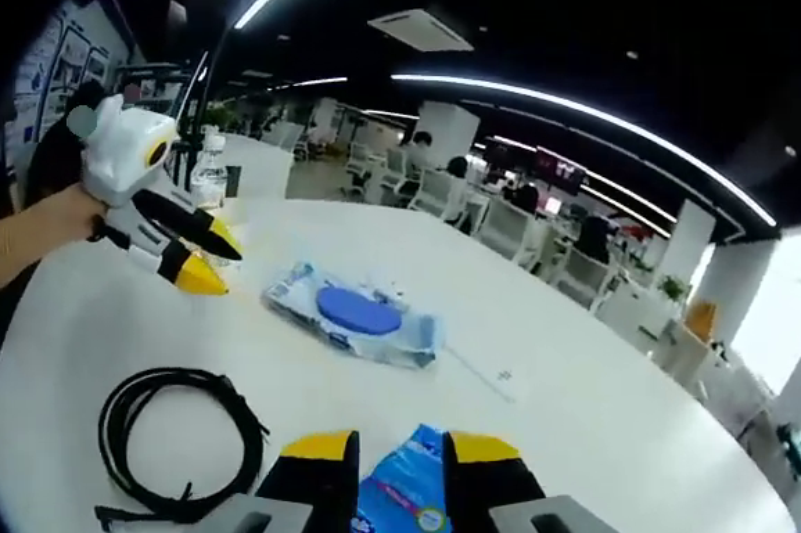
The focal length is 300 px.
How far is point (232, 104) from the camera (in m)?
3.922
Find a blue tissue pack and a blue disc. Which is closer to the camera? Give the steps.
Blue tissue pack: at (401, 529), depth ≈ 13.4 cm
Blue disc: at (345, 308), depth ≈ 35.7 cm
Depths: 13.4 < 35.7
Closer: blue tissue pack
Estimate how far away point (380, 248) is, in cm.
62.4
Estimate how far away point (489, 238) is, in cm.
261.3
